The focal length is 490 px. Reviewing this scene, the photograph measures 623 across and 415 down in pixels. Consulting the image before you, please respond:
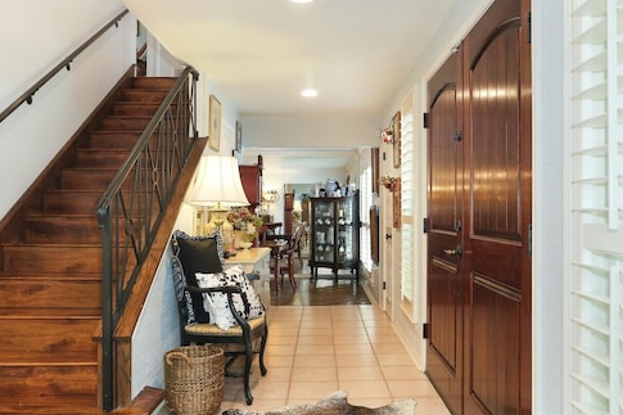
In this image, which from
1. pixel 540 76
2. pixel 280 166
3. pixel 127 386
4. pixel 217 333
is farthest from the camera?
pixel 280 166

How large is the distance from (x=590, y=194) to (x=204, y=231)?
3539 millimetres

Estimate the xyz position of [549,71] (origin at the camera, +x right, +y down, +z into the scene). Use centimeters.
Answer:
(77, -44, 157)

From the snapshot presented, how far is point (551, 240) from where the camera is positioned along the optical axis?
1555 millimetres

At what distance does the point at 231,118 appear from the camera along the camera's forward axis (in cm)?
566

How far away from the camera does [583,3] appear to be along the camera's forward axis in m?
1.32

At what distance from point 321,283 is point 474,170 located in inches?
242

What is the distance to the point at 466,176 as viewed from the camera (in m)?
2.48

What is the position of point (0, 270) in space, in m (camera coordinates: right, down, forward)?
(-2.02, 0.41, 3.21)

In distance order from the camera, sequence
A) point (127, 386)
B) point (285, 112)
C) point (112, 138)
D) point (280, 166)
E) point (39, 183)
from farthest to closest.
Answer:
point (280, 166), point (285, 112), point (112, 138), point (39, 183), point (127, 386)

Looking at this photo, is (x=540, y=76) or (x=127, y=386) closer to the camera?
(x=540, y=76)

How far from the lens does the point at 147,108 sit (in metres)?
4.89

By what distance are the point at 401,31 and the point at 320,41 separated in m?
0.59

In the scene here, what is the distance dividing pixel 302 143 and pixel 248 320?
3568mm

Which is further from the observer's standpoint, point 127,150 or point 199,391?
point 127,150

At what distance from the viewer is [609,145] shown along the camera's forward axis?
1.12 metres

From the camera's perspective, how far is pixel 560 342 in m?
1.50

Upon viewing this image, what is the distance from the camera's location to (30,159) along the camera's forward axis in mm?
3615

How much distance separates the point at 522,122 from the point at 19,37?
11.1 ft

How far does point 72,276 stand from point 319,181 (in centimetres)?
1026

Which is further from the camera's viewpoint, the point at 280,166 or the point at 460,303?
the point at 280,166

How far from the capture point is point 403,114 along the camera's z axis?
14.2 ft

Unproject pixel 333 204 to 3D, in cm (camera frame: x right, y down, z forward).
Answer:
(41, -5, 908)
